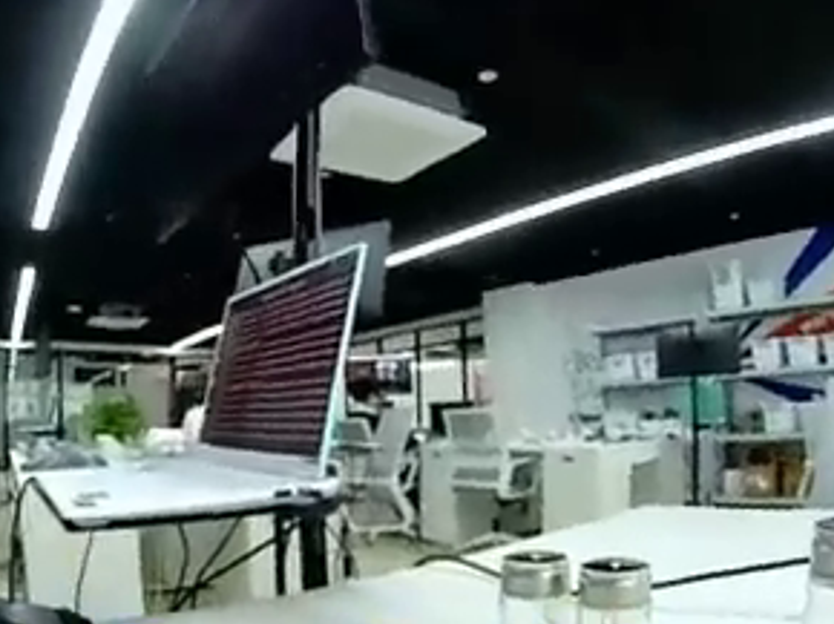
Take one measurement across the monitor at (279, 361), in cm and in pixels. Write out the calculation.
True span ≈ 21.9 cm
Edge pixels: (264, 451), (296, 270)
Span in pixels = √((296 − 264)² + (451 − 270)²) = 184 px
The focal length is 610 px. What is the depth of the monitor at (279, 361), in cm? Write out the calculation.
Depth = focal length × true span ÷ span in pixels = 610 × 21.9 ÷ 184 = 72.6 cm
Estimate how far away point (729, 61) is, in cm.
277.9
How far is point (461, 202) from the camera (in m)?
4.711
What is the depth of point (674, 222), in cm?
486.4
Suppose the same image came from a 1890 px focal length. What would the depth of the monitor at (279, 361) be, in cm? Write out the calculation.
Depth = focal length × true span ÷ span in pixels = 1890 × 21.9 ÷ 184 = 225.0 cm
